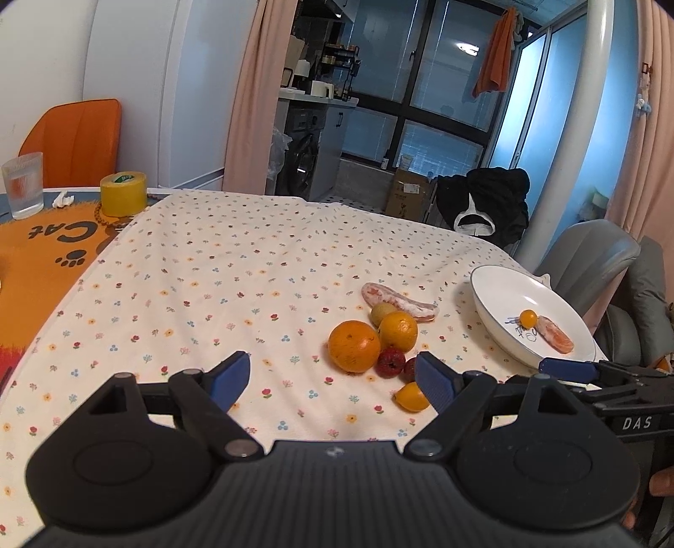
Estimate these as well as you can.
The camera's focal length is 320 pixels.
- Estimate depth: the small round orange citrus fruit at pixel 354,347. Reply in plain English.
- In camera coordinates, the small round orange citrus fruit at pixel 354,347 has a depth of 9.5 inches.
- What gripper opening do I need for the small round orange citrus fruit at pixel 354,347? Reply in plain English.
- For the small round orange citrus fruit at pixel 354,347, the width is 1.7 inches.
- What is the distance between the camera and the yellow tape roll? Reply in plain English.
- The yellow tape roll appears at a camera distance of 14.5 inches.
